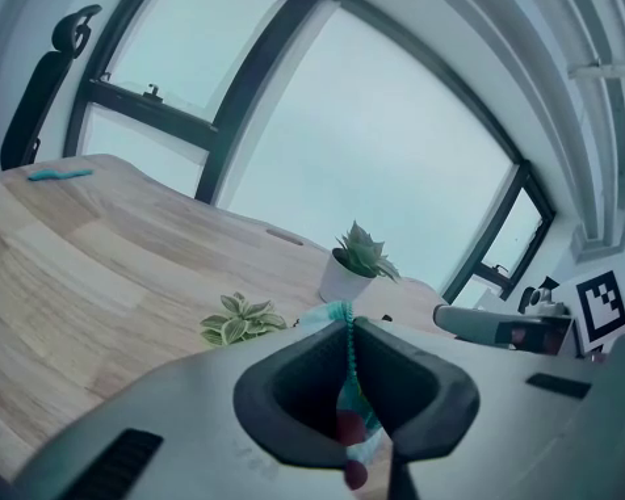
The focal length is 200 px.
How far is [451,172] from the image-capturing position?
917 mm

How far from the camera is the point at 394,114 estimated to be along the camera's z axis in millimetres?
770

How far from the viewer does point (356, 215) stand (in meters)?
0.99

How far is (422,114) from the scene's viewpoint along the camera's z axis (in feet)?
2.52

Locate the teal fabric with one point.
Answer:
(352, 400)

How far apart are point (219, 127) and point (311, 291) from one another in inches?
28.64

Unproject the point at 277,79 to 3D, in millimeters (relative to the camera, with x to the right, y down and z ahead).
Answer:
(-177, -720, 675)

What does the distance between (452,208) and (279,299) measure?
1184mm

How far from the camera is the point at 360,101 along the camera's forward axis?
29.15 inches

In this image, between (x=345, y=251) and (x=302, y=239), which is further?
(x=302, y=239)

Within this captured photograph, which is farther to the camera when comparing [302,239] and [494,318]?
[302,239]

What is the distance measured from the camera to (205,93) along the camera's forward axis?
67.2cm

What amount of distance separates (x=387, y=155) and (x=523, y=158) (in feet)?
3.68

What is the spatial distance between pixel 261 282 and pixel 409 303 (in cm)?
44.5

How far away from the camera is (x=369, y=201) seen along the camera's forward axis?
37.97 inches

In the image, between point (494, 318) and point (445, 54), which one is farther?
point (445, 54)

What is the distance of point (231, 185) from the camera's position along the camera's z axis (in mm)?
879

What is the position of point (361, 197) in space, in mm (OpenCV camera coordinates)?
(246, -265, 951)
